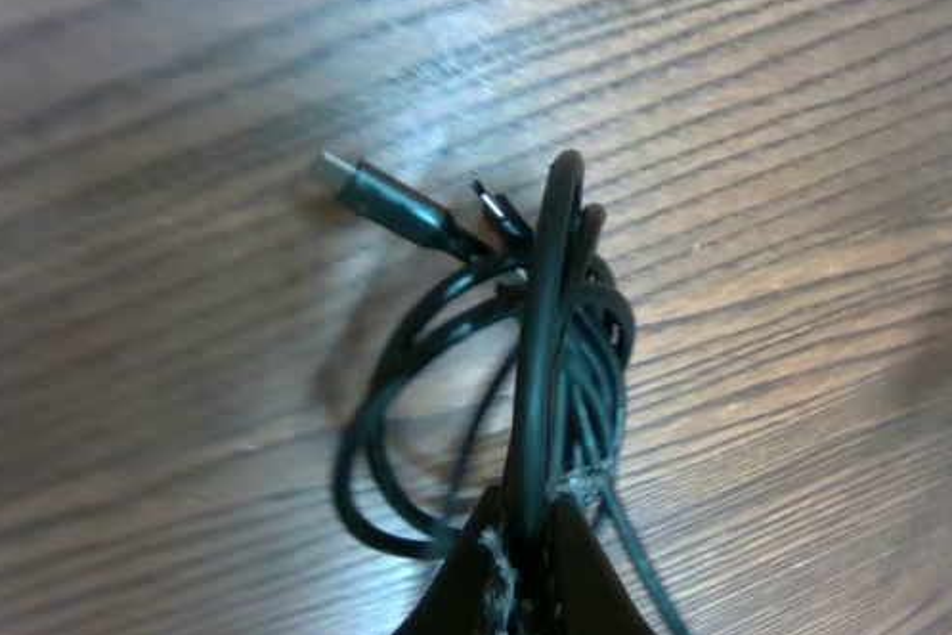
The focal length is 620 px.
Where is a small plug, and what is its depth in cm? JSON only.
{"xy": [362, 186], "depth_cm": 15.1}
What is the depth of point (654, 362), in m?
0.192
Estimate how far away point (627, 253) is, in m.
0.181
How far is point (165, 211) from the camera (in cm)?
14.0
